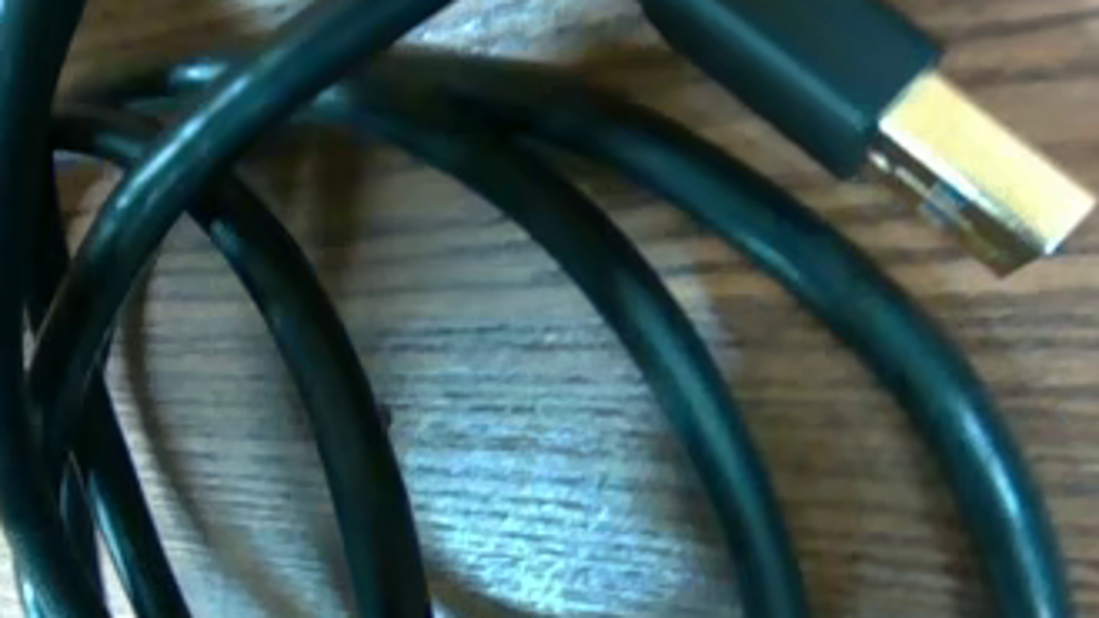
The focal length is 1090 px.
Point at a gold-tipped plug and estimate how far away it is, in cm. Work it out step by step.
Location: (963, 165)
Opposite edges: (887, 110), (1061, 246)
Apparent size = √((1061 - 887)² + (246 - 110)²) = 221 px
Physical size ≈ 1.3 cm
Distance from the camera = focal length × physical size / apparent size = 1090 × 1.3 / 221 = 6.4 cm
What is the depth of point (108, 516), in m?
0.118
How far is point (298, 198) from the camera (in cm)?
11.2
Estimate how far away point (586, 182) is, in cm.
9.1
